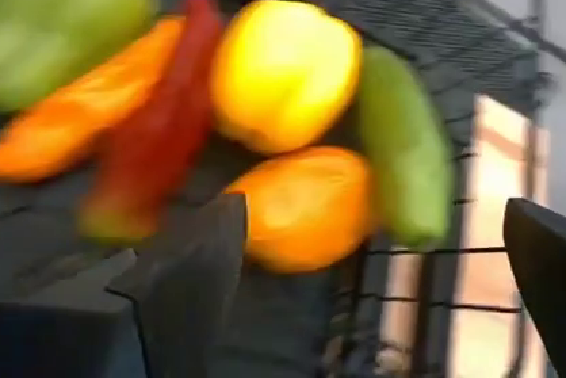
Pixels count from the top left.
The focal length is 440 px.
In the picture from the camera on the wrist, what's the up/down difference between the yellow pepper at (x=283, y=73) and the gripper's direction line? Looks like 0.3 inches up.
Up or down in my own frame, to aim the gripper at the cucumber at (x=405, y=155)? To aim directly at the cucumber at (x=405, y=155), the end effector must shift, in its own frame, down.
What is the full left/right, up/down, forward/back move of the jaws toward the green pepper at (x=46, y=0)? The green pepper at (x=46, y=0) is 5.4 inches left, 1.7 inches up and 4.0 inches forward.
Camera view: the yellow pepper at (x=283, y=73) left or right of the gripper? I'm going with left.
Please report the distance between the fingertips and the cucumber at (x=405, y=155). The gap is 4.2 inches.
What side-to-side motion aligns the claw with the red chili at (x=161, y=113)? From here, 3.7 inches left.
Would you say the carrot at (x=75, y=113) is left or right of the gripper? Left.
